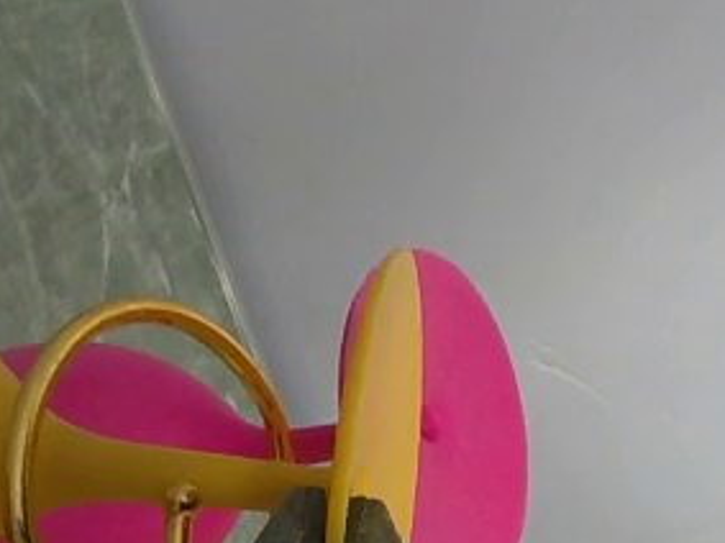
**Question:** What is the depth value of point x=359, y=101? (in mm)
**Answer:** 716 millimetres

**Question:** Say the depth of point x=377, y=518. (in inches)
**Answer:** 5.1 inches

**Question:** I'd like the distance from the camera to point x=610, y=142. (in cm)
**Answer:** 65.4 centimetres

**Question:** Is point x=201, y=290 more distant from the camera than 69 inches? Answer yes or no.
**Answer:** No

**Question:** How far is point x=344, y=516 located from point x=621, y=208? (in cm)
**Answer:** 56.4 centimetres

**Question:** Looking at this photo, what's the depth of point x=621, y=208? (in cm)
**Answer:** 66.2 centimetres

